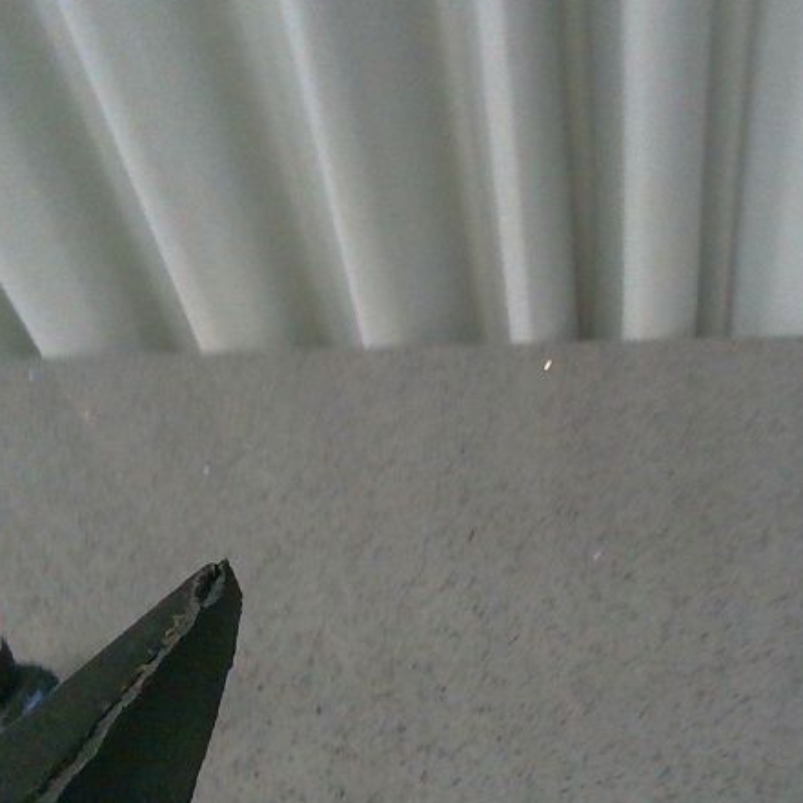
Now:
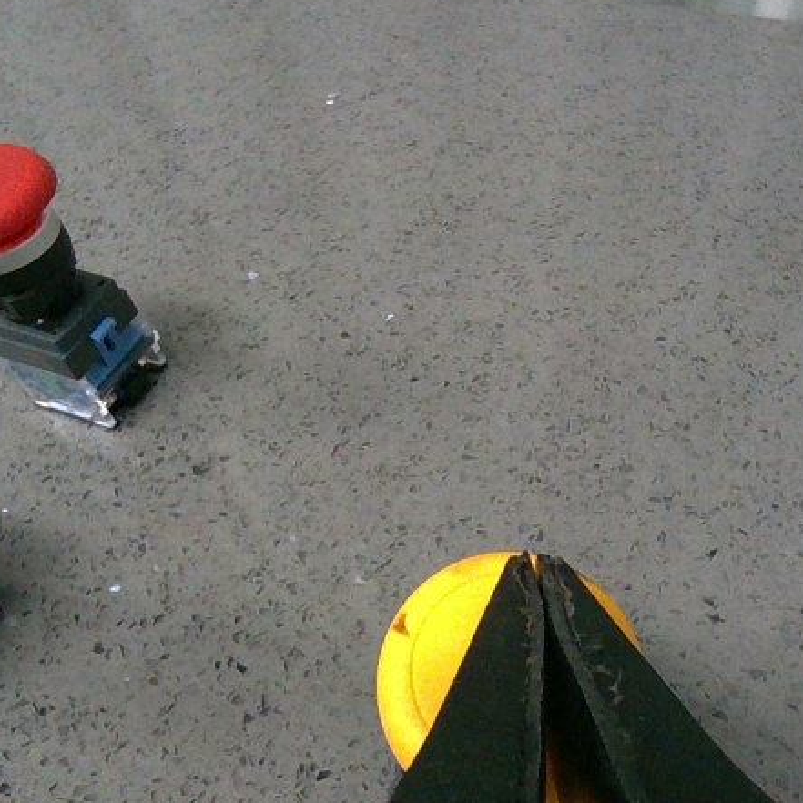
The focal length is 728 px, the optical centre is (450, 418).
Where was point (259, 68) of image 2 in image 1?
[155, 450]
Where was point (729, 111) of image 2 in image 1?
[486, 428]
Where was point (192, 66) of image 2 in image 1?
[106, 457]
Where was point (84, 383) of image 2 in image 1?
hidden
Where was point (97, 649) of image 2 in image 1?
out of view
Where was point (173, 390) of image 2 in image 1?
hidden
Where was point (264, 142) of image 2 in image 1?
[158, 513]
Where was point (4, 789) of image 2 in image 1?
out of view
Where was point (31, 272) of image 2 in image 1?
out of view
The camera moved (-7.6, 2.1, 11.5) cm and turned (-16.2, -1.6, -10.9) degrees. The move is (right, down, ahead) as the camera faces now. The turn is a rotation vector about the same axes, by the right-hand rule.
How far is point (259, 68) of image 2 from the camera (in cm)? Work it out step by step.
In image 1: (155, 450)
Lens distortion: small
Without the rotation = (155, 450) rotated by (16.2, 1.6, 10.9) degrees = (187, 186)
Disparity in y = 186 - 68 = 118 px
Pixels from centre = 186 - 418 = -232 px
Depth = (focal length · move down - pixels from centre · move ahead) / disparity = (728 · 2.1 - (-232) · 11.5) / 118 = (1528.8 - (-2668)) / 118 = 4196.8 / 118 = 35.6 cm
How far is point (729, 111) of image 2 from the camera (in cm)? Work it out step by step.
In image 1: (486, 428)
Lens distortion: small
Without the rotation = (486, 428) rotated by (16.2, 1.6, 10.9) degrees = (526, 227)
Disparity in x = 526 - 729 = -203 px
Pixels from centre = 526 - 450 = 76 px
Depth = (focal length · move right - pixels from centre · move ahead) / disparity = (728 · (-7.6) - 76 · 11.5) / (-203) = (-5532.8 - 874) / (-203) = -6406.8 / (-203) = 31.6 cm
